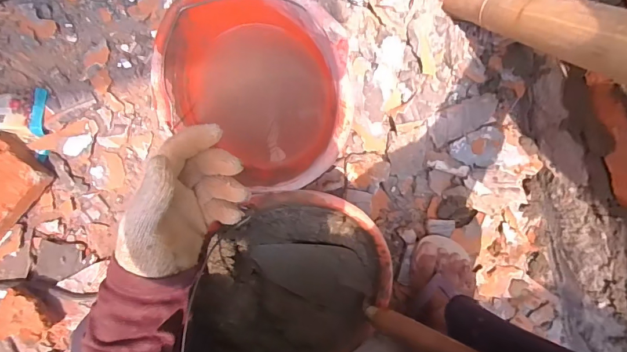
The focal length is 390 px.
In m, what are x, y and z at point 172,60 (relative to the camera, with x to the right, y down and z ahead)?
(-0.174, -0.142, 0.471)

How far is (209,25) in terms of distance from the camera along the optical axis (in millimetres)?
502

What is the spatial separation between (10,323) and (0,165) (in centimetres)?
22.9

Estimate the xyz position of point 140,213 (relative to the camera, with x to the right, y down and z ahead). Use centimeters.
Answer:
(-12.7, 2.8, 27.5)

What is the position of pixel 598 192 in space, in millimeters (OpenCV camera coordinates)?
(382, 24, 548)

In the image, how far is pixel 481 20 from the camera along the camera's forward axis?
548mm

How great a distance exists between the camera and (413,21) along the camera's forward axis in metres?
0.596

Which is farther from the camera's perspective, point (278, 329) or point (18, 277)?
point (18, 277)

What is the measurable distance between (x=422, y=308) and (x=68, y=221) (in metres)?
0.568

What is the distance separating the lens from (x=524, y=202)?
0.607 meters

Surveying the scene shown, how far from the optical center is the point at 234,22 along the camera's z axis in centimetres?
52.7

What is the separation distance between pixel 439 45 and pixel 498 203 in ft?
0.850

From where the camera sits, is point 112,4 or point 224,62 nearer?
point 224,62

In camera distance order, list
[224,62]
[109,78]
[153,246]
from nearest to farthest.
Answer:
[153,246], [224,62], [109,78]

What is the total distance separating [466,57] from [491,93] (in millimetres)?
69

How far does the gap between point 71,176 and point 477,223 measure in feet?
2.113

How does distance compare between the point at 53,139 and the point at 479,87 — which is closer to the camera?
the point at 53,139

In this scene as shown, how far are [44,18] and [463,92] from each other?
2.178 feet

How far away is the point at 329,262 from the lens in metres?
0.483

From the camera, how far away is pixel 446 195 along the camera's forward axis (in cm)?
62.9

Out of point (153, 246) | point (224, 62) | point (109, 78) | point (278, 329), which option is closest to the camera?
point (153, 246)

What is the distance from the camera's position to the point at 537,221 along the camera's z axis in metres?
0.635

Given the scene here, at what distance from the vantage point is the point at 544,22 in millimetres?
445
